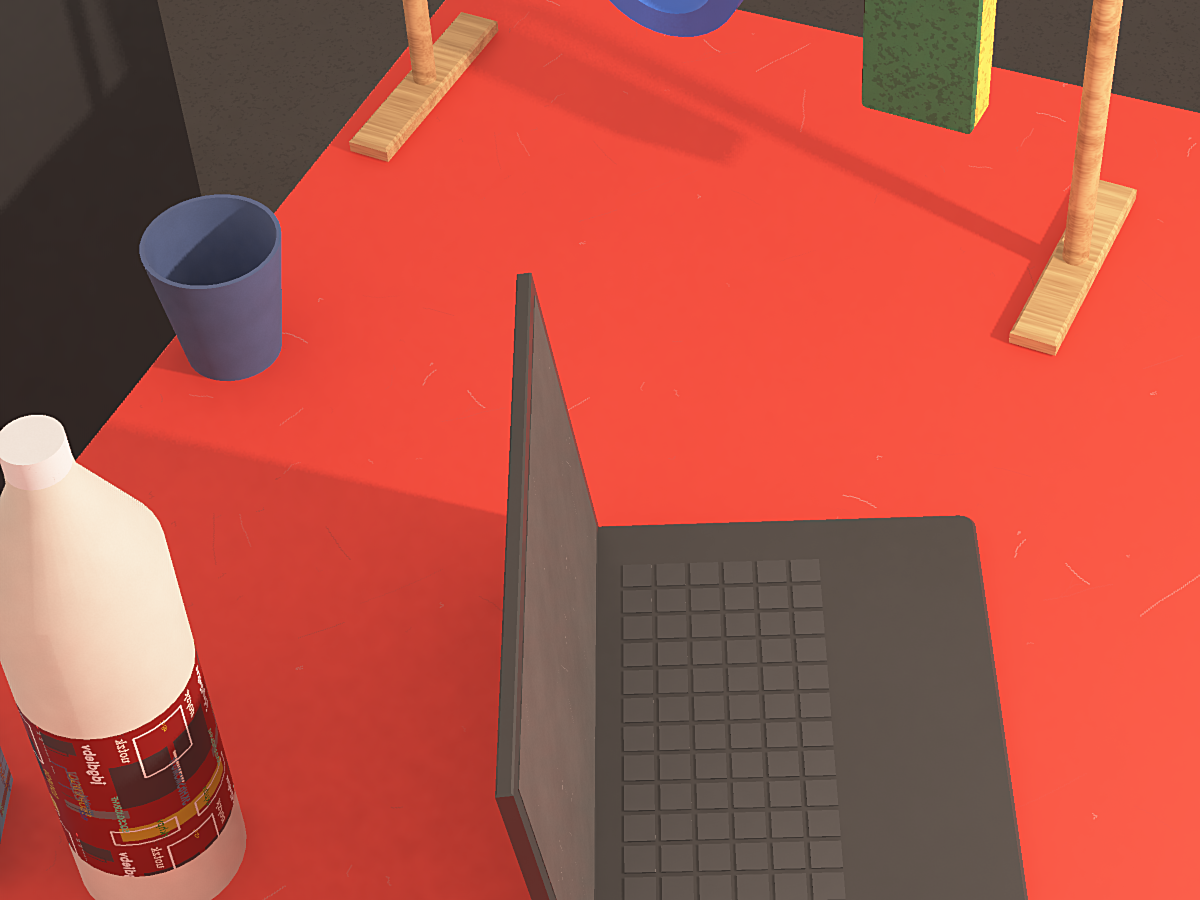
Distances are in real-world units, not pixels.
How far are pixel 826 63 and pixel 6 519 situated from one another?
0.822m

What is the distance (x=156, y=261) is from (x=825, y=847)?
0.560 m

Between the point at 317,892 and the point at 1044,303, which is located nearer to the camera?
the point at 317,892

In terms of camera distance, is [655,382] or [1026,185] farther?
[1026,185]

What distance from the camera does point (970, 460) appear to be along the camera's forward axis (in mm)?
1409

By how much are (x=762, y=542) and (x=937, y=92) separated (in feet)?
0.982

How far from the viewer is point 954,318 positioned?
1.493m

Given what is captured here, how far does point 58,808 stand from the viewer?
1.173m

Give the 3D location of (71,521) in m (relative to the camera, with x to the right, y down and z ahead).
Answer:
(-0.231, 0.031, 1.036)

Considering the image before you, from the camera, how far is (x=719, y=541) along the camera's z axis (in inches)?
53.52

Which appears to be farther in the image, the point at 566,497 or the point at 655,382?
the point at 655,382

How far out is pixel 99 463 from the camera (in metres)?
1.444

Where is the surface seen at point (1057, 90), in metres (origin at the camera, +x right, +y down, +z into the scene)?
(0.317, -0.249, 1.644)

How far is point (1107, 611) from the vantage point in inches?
52.18

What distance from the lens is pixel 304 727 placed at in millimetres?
1298

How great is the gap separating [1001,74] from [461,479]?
0.517 metres

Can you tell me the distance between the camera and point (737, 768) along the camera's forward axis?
1.249 meters
